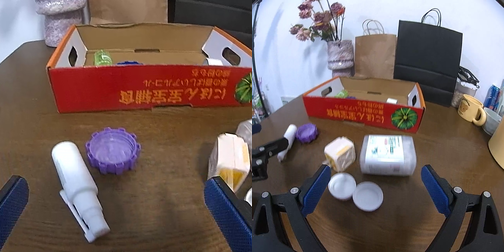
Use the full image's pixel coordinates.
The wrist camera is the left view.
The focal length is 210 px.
### Would you mind estimating how wide the purple ridged lid at <113, 150> is (centimeters)?
5.3 cm.

### I'm trying to figure out if the purple ridged lid at <113, 150> or the white plastic spray bottle at <78, 184> is closer to the camera. Which?
The white plastic spray bottle.

